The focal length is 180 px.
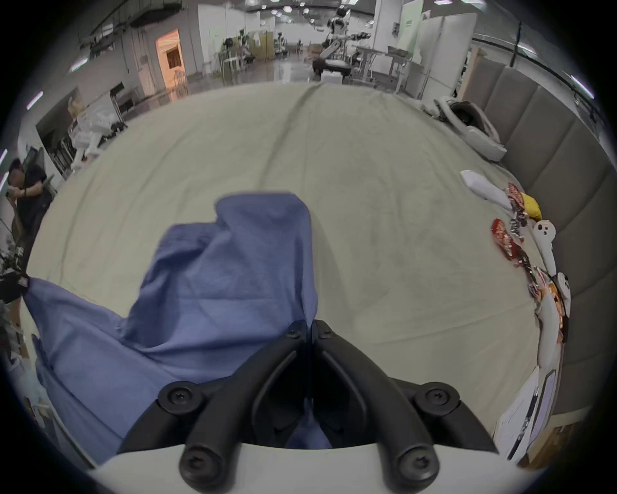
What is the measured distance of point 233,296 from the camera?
135 millimetres

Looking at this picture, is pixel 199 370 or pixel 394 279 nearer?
pixel 199 370

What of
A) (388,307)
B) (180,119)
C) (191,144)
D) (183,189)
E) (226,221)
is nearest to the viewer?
(388,307)

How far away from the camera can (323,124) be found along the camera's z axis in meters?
0.277

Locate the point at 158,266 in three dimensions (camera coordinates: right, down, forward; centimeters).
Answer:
(-14.4, 1.9, 13.7)

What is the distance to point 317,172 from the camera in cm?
20.9

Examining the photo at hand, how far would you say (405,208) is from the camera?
0.189 meters

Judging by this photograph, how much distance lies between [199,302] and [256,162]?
179mm

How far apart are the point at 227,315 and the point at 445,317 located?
19.2cm

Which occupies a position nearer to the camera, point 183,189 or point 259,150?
point 183,189

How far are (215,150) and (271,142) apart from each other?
3.53 inches

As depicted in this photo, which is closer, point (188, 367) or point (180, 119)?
point (188, 367)

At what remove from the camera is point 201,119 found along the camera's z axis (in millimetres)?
311

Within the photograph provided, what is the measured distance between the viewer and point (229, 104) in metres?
0.352

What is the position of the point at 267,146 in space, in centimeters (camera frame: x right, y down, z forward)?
(-5.9, -14.7, 23.7)

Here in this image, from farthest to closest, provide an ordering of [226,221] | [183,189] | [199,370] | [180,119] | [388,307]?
1. [180,119]
2. [183,189]
3. [226,221]
4. [388,307]
5. [199,370]

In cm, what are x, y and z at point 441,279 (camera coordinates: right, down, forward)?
(13.3, 3.2, 15.0)

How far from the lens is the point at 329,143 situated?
243 mm

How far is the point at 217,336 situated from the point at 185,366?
4.1cm

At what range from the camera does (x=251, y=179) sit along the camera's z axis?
0.201 metres

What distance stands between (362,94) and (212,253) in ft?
1.985

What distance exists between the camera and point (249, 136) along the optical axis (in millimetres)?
252

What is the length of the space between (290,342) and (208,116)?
18.91 inches
